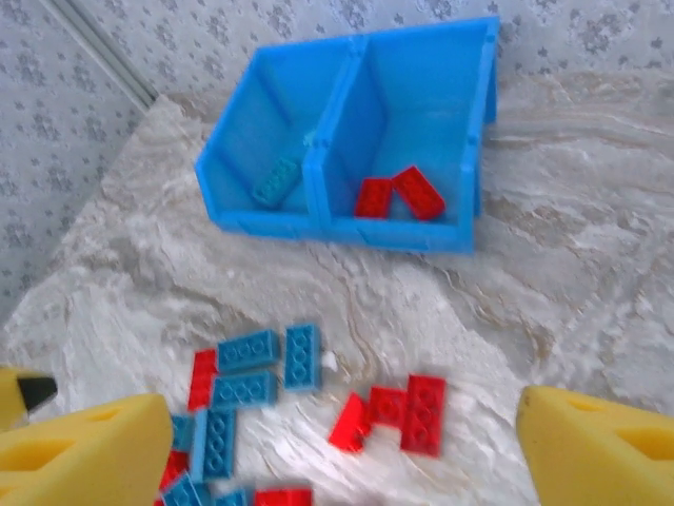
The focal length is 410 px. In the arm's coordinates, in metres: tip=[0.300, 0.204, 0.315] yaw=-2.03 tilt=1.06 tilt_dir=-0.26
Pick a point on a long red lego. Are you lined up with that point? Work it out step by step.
Long red lego: at (417, 192)
Where the gripper would land if lowered vertically: (463, 489)
Error right in the picture: about 0.002 m
Error up in the picture: about 0.284 m
Picture right, in the arm's axes = (cos(yaw), sin(yaw)) = (cos(-2.03), sin(-2.03)) = (-0.443, -0.896)
Picture up, in the arm's axes = (-sin(yaw), cos(yaw)) = (0.896, -0.443)
Move = error right * picture right + error up * picture up = 0.002 * (-0.443, -0.896) + 0.284 * (0.896, -0.443) = (0.254, -0.128) m
Target = tip + move = (0.300, 0.204) + (0.254, -0.128) = (0.554, 0.076) m
Length of the move = sqrt(0.254^2 + (-0.128)^2) = 0.284 m
Lined up (within 0.02 m)? 0.284 >= 0.02, so no
